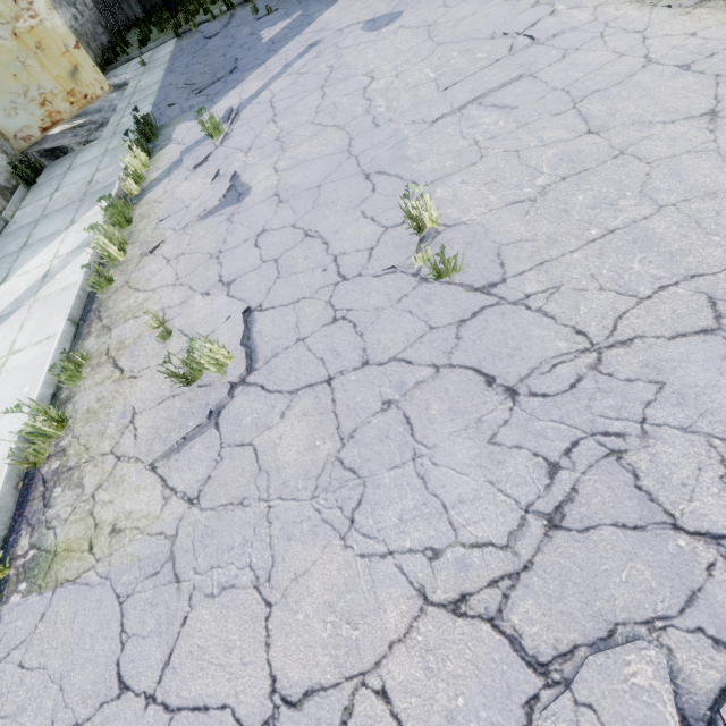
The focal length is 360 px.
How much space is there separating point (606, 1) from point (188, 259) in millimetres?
6501

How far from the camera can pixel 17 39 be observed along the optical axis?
806 cm

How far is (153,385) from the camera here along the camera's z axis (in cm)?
344

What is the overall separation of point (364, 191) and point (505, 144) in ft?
5.11

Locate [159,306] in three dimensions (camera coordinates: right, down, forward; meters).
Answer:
(-2.33, -0.64, 4.16)

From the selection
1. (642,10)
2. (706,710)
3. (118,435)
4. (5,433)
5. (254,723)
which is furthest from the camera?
(642,10)

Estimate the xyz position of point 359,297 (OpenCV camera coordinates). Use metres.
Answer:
(-0.04, -0.59, 3.27)

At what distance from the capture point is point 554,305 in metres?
2.62

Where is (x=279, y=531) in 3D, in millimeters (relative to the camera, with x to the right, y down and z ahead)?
(-538, 1087, 2342)

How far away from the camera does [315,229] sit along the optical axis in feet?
12.8

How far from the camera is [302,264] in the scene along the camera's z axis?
3777 mm

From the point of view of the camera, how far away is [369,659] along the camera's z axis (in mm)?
1850

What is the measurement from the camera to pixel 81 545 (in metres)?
2.74

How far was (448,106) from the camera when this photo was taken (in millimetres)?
4559

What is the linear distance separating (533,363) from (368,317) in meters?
1.35

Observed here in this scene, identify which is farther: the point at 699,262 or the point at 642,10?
the point at 642,10

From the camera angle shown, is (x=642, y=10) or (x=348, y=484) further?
(x=642, y=10)

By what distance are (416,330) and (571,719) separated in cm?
225

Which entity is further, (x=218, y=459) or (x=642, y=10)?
(x=642, y=10)

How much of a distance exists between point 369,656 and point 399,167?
4.46 meters

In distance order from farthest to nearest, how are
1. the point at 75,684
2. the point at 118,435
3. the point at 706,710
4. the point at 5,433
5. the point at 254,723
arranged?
the point at 5,433 > the point at 118,435 > the point at 75,684 > the point at 254,723 > the point at 706,710

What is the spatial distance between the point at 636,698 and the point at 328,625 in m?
1.40

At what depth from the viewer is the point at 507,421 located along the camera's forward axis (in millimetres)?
2283
